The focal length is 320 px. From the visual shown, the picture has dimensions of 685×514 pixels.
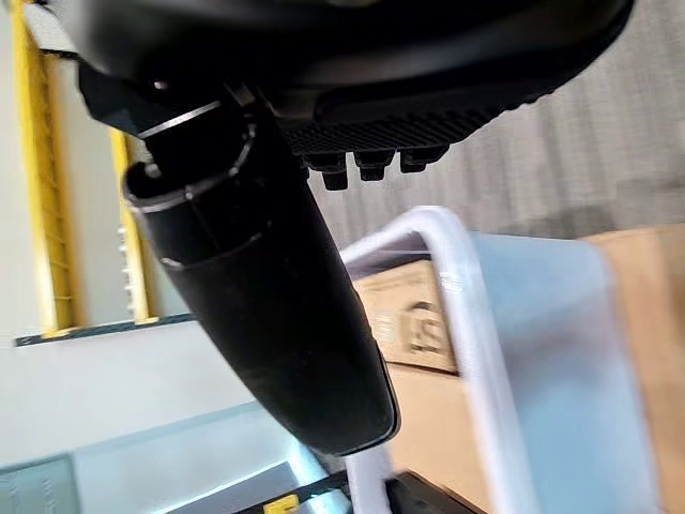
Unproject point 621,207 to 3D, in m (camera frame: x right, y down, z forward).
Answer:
(0.504, -0.106, 0.581)

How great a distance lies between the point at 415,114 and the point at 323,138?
2.2 centimetres

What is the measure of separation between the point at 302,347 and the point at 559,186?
77.7 centimetres

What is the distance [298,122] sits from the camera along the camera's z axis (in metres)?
0.063

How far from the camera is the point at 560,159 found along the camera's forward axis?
2.178ft

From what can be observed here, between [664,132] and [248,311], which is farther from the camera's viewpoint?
[664,132]

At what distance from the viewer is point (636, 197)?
0.561m

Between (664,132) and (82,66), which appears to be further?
(664,132)

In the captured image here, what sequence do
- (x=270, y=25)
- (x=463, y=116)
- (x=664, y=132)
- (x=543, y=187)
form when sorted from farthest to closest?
(x=543, y=187), (x=664, y=132), (x=463, y=116), (x=270, y=25)

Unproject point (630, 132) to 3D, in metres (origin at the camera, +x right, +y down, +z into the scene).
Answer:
(0.504, -0.233, 0.559)

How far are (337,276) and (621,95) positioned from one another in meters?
0.762

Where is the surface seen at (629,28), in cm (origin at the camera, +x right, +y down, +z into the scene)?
(49.6, -40.9, 54.4)

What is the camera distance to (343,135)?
7.4cm

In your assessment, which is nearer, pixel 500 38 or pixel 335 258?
pixel 500 38

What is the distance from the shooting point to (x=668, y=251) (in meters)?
0.411

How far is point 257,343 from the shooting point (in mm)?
67

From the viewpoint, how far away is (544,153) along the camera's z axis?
691 millimetres

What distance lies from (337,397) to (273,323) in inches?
1.13

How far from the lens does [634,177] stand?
56.0 centimetres

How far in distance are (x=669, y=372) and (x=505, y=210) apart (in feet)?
1.526

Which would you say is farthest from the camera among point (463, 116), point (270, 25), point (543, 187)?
point (543, 187)

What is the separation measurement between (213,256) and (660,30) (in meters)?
0.799

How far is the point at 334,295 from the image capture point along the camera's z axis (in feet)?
0.229
